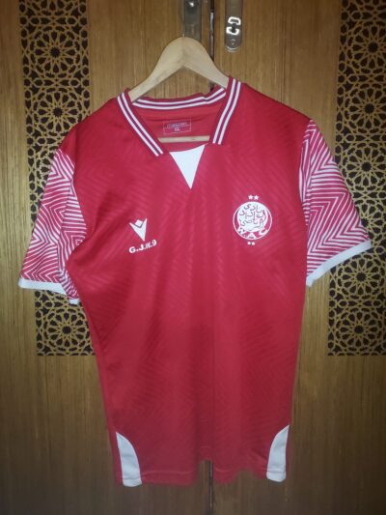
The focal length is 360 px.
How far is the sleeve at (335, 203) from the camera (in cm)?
65.8
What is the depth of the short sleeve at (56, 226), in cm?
70.1
